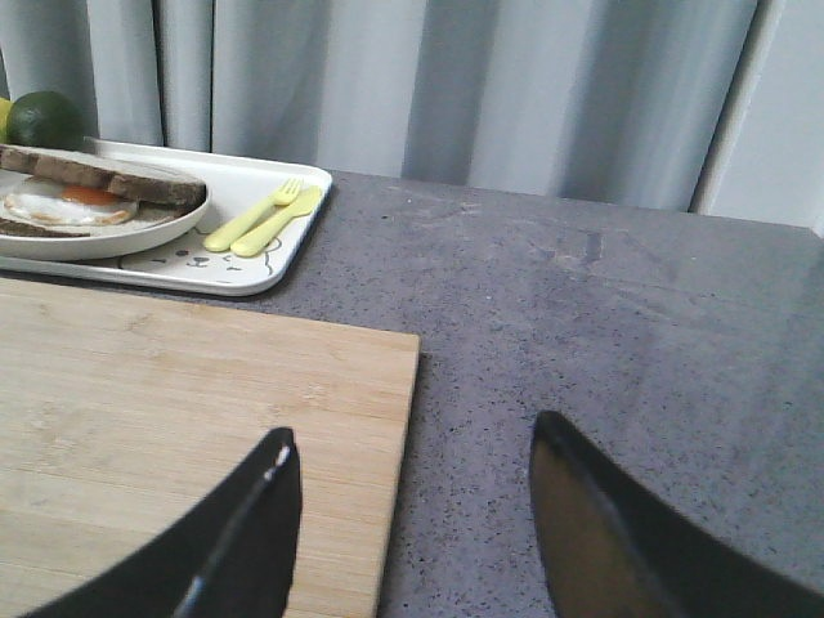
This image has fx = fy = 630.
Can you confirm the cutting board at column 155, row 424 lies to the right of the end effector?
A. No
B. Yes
A
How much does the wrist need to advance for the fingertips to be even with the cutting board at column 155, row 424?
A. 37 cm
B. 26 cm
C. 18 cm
C
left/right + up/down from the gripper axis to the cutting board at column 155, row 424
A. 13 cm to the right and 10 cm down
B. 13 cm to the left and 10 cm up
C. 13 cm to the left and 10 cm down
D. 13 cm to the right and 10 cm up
C
